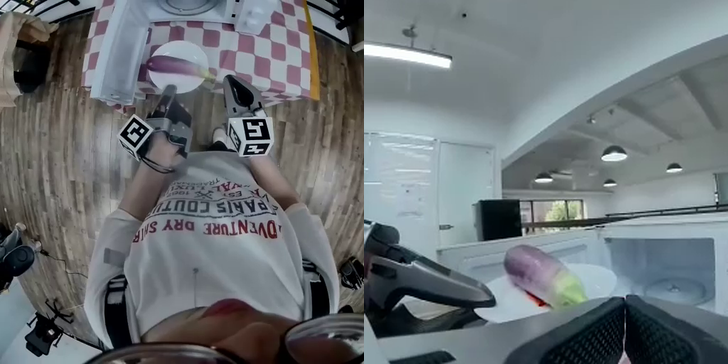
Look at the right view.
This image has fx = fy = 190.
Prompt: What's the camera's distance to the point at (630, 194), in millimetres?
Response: approximately 5099 millimetres

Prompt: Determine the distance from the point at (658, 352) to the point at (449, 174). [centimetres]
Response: approximately 361.2 centimetres

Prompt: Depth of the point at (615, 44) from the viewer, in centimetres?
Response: approximately 162.7 centimetres

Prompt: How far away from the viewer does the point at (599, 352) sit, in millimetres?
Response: approximately 69 millimetres

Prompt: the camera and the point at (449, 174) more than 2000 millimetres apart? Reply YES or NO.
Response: YES

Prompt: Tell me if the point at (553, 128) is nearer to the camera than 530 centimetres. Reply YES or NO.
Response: YES

